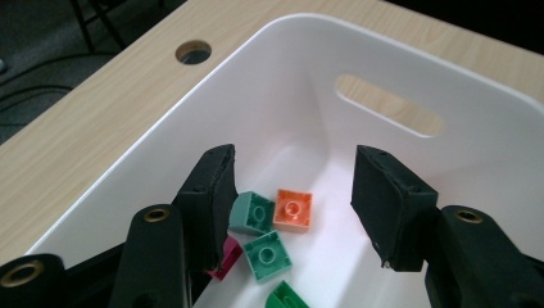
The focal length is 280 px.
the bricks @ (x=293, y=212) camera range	0.248 m
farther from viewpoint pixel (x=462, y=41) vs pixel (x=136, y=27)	Pixel (x=136, y=27)
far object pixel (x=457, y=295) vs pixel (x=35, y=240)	Pixel (x=35, y=240)
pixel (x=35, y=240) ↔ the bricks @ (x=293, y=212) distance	0.240 m
